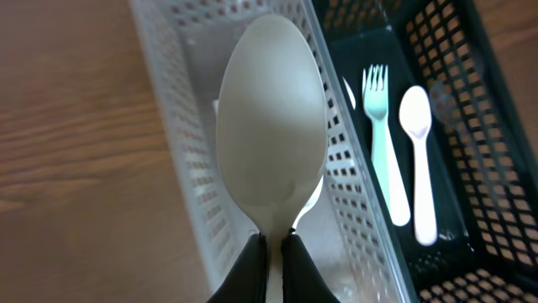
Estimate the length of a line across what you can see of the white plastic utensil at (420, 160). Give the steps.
Physical span ≈ 16.0 cm
Endpoints: (411, 88), (432, 243)
Span in the image = √((432 - 411)² + (243 - 88)²) = 156 px
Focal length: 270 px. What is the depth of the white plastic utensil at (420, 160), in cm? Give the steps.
Distance = focal length × physical span / span in the image = 270 × 16.0 / 156 = 27.7 cm
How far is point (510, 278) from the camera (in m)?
0.245
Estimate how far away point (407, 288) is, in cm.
18.5
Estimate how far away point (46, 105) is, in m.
0.273
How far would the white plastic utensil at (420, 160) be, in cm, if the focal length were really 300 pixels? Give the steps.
Distance = focal length × physical span / span in the image = 300 × 16.0 / 156 = 30.8 cm
